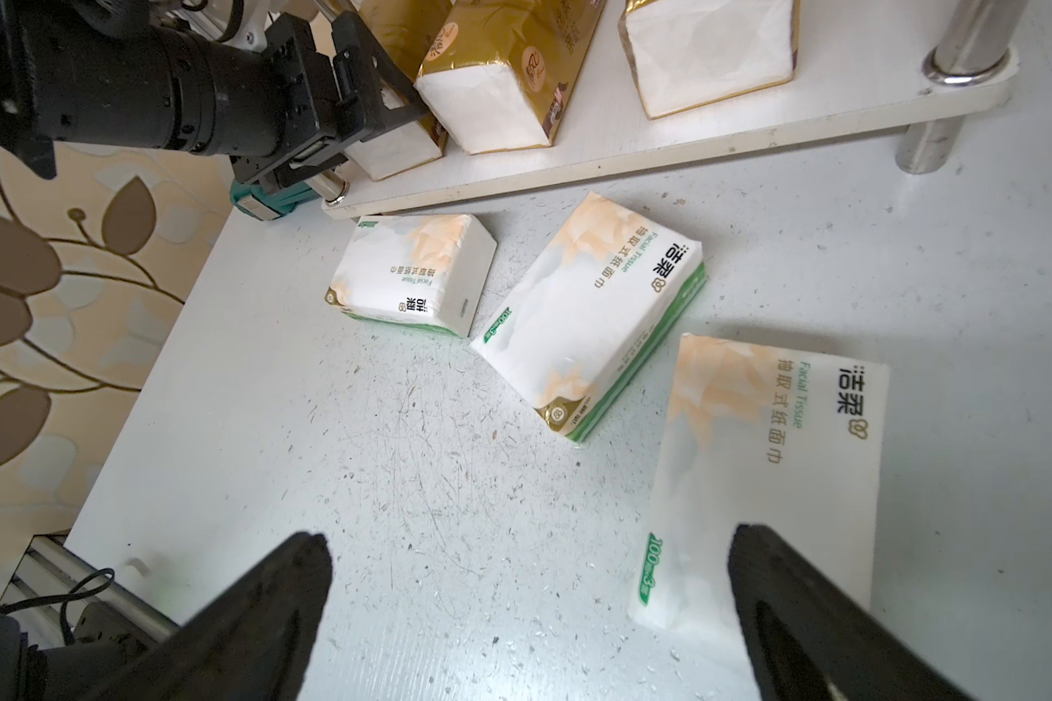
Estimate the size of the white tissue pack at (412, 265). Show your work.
Actual size ≈ 13.6 cm
Edge pixels: (344, 254), (485, 278)
Apparent size = √((485 - 344)² + (278 - 254)²) = 143 px
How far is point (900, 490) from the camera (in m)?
0.210
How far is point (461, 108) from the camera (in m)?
0.300
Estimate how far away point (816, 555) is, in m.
0.171
